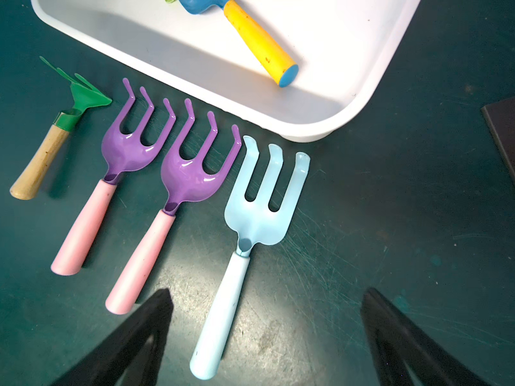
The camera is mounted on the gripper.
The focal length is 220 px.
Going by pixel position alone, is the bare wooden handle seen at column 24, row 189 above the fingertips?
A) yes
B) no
A) yes

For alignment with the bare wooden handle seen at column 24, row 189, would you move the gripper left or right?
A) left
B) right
A) left

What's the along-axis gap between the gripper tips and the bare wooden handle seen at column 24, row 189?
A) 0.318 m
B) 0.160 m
B) 0.160 m

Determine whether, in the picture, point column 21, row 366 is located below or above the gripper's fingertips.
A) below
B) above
A) below

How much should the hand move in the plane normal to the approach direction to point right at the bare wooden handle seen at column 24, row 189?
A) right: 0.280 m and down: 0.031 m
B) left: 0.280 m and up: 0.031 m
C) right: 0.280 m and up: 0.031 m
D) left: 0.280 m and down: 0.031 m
D) left: 0.280 m and down: 0.031 m

